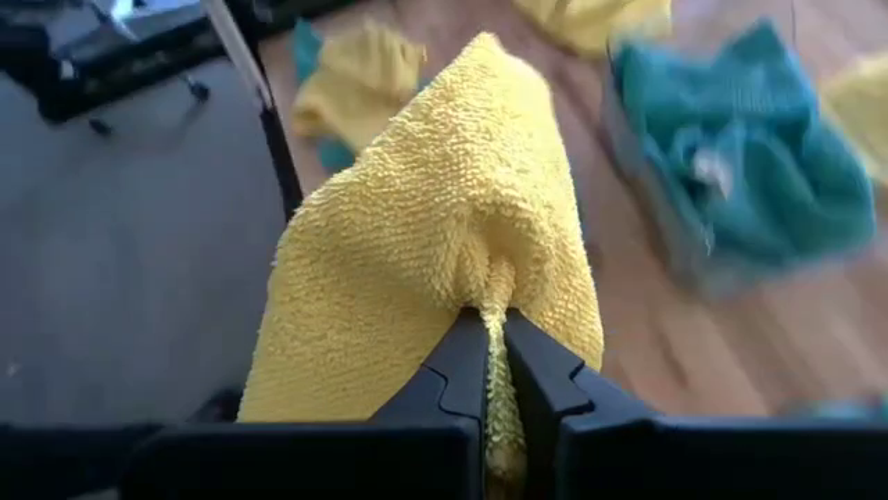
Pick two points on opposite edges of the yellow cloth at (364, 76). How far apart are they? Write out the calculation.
True span ≈ 12.9 cm
Endpoints: (334, 133), (389, 29)
Span in pixels = √((389 − 334)² + (133 − 29)²) = 118 px
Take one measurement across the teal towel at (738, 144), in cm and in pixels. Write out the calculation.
True span ≈ 12.7 cm
Endpoints: (659, 172), (820, 117)
Span in pixels = √((820 − 659)² + (172 − 117)²) = 170 px
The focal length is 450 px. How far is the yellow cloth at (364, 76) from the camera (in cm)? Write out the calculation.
Distance = focal length × true span ÷ span in pixels = 450 × 12.9 ÷ 118 = 49.2 cm
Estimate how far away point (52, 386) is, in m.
1.380
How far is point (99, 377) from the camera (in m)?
1.370
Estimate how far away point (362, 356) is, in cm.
11.6
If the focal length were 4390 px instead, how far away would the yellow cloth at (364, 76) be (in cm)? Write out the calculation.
Distance = focal length × true span ÷ span in pixels = 4390 × 12.9 ÷ 118 = 479.9 cm
